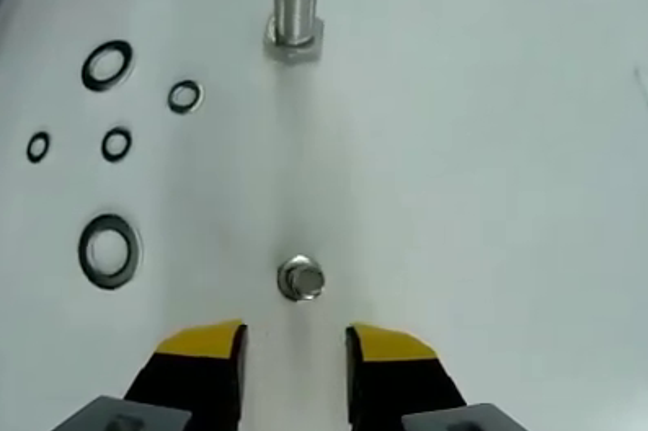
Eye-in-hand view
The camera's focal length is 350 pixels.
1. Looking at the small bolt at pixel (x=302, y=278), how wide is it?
1.9 centimetres
